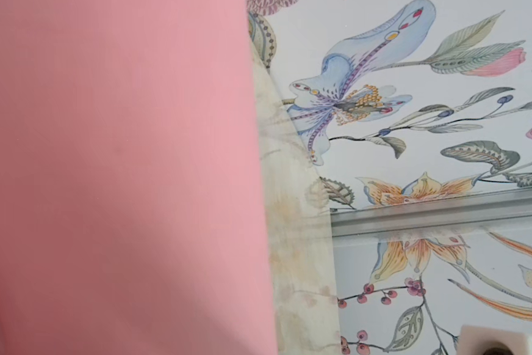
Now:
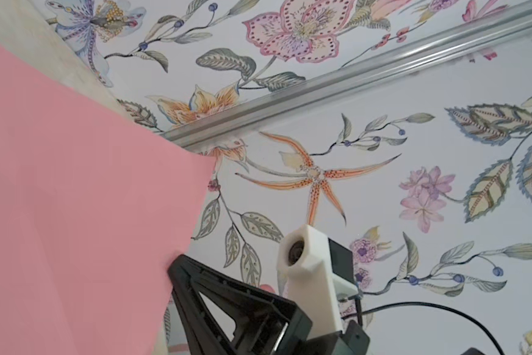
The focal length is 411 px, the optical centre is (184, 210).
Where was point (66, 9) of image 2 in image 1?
[312, 91]
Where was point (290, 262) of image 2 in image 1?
moved
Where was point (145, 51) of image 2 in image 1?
[383, 137]
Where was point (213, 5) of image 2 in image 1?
[506, 98]
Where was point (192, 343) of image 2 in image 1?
moved
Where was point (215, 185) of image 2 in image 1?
[417, 288]
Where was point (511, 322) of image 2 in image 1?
out of view
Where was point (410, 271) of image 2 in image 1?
out of view
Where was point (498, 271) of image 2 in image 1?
out of view
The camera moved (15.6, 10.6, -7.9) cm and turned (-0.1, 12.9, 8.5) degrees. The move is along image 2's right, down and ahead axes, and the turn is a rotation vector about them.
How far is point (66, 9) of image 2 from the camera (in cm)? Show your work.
Same point in image 1: (312, 91)
Lens distortion: small, but non-square pixels can throw off triangulation
Depth by eye ≈ 48.7 cm
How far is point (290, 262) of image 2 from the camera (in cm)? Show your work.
Same point in image 1: it moved, so can't triangulate
Depth by eye ≈ 29.3 cm
